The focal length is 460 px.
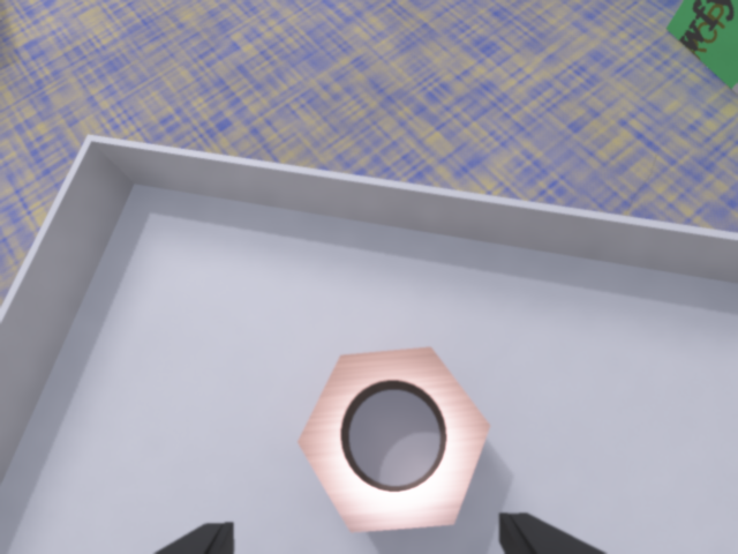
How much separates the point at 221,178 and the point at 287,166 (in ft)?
0.083

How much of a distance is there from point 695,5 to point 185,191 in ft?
0.605

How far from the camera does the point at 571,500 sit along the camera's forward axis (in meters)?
0.116

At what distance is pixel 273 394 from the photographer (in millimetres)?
130

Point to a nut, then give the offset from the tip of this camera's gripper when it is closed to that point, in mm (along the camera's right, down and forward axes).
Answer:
(336, 428), offset (-7, -21, 5)

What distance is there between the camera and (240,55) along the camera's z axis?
0.590 ft

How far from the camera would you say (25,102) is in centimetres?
17.9

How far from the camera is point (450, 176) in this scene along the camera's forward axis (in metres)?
0.155

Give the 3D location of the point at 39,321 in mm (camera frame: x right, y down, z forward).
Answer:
(-93, 13, 130)

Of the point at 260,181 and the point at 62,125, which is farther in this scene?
the point at 62,125

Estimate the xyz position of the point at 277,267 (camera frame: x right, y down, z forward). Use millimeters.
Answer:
(-29, -3, 144)

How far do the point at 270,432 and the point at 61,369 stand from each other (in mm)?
67

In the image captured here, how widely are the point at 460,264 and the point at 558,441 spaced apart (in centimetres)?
5.5

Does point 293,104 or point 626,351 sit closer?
point 626,351

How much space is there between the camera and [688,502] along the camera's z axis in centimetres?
11.5

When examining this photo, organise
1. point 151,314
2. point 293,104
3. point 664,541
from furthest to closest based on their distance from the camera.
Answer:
point 293,104, point 151,314, point 664,541

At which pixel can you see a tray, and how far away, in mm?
(291, 270), 143 mm

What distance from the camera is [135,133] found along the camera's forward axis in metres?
0.170

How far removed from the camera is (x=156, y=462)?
0.126 m
